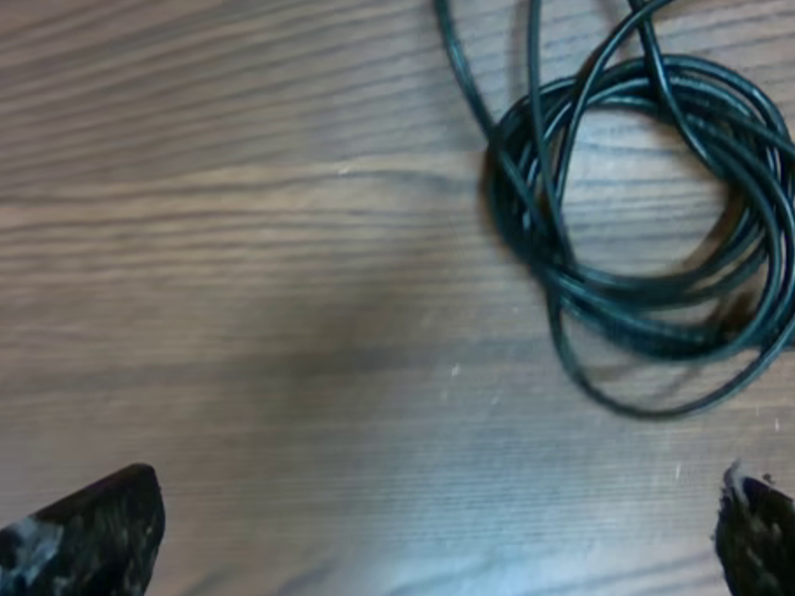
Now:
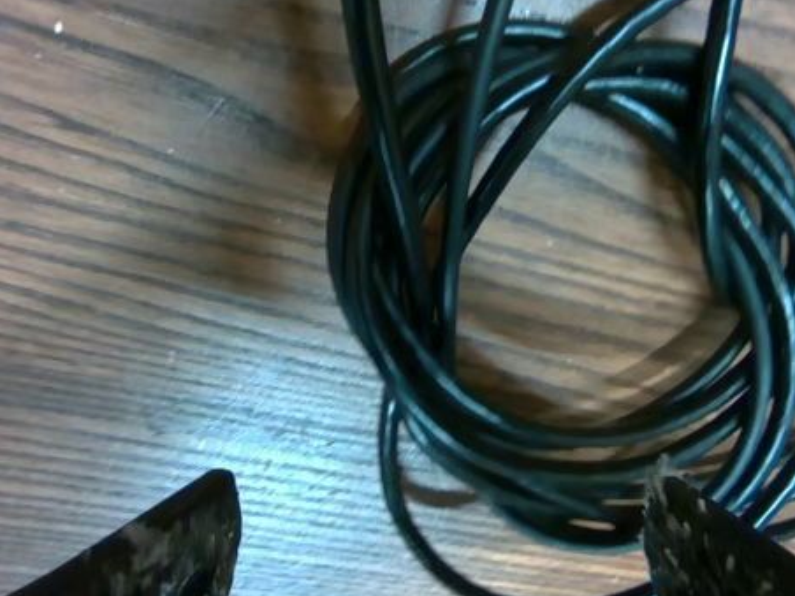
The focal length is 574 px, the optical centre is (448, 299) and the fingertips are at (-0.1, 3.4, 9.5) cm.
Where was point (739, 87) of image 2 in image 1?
[677, 66]
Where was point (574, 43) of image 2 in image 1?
[579, 82]
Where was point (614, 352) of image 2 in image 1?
[681, 243]
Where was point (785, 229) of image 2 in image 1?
[748, 131]
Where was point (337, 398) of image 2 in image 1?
[522, 321]
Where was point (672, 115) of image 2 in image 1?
[647, 94]
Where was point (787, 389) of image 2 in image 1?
[789, 225]
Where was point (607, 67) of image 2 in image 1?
[598, 86]
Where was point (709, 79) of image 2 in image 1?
[654, 68]
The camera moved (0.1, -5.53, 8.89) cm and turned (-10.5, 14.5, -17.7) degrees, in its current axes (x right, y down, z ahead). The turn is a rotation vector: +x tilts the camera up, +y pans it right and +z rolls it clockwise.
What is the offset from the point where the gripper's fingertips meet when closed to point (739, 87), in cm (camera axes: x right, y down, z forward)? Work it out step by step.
Match in image 1: (677, 66)
Lens distortion: small
With the camera's turn undone = (677, 66) rotated by (10.5, -14.5, 17.7) degrees = (609, 21)
Parallax in x = 609 - 739 = -130 px
Pixels from centre = 609 - 448 = 161 px
Depth = (focal length * move right - pixels from centre * move ahead) / parallax = (574 * 0.1 - 161 * 8.89) / (-130) = (57.4 - 1431.29) / (-130) = -1373.89 / (-130) = 10.6 cm
Right of the camera = (x - centre x) * depth / focal length = (739 - 448) * 10.6 / 574 = 5.4 cm
Down from the camera = (y - centre y) * depth / focal length = (87 - 299) * 10.6 / 574 = -3.9 cm
Offset = (right, down, depth) - fingertips = (5.4, -3.9, 10.6) - (-0.1, 3.4, 9.5) = (5.5, -7.3, 1.1) cm
Would the fingertips close on that exact spot? no
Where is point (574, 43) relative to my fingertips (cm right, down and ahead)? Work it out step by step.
Match in image 1: (579, 82)
Lens distortion: small
With the camera's turn undone = (579, 82) rotated by (10.5, -14.5, 17.7) degrees = (517, -4)
Parallax in x = 517 - 574 = -57 px
Pixels from centre = 517 - 448 = 69 px
Depth = (focal length * move right - pixels from centre * move ahead) / parallax = (574 * 0.1 - 69 * 8.89) / (-57) = (57.4 - 613.41) / (-57) = -556.01 / (-57) = 9.8 cm
Right of the camera = (x - centre x) * depth / focal length = (574 - 448) * 9.8 / 574 = 2.2 cm
Down from the camera = (y - centre y) * depth / focal length = (43 - 299) * 9.8 / 574 = -4.4 cm
Offset = (right, down, depth) - fingertips = (2.2, -4.4, 9.8) - (-0.1, 3.4, 9.5) = (2.3, -7.8, 0.3) cm
Would the fingertips close on that exact spot? no
